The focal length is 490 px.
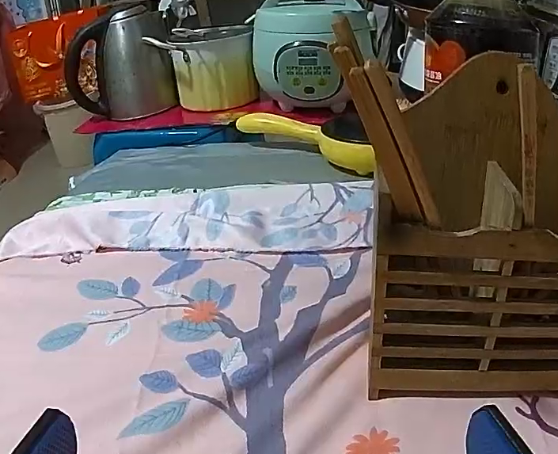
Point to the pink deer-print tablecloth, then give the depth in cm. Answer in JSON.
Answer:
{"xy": [192, 371], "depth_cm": 30.2}

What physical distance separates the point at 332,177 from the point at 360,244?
7.37 inches

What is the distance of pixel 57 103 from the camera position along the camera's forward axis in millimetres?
1729

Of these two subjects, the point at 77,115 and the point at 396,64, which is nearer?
the point at 396,64

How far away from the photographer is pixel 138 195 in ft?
1.910

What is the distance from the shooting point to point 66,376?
0.989ft

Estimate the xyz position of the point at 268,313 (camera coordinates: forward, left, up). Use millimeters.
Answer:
(353, 7, -63)

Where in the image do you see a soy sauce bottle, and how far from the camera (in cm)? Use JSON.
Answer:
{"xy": [481, 23], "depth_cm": 25.3}

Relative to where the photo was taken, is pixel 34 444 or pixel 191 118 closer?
pixel 34 444

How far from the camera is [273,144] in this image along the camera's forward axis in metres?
0.746

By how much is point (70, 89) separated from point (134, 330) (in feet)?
2.256

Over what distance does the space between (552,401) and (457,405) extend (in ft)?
0.224

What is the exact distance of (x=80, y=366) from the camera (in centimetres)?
31.1

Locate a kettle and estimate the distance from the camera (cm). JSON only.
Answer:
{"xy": [121, 62], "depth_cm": 85.0}

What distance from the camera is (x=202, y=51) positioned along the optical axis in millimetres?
818

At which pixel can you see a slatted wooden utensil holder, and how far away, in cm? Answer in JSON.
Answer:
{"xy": [497, 304], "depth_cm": 24.3}

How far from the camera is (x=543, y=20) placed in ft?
2.357

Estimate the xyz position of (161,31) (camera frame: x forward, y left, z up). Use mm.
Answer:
(861, 222, 377)

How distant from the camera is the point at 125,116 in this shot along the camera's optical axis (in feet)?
2.951

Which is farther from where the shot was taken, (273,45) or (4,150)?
(4,150)

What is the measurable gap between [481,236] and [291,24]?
0.637 m
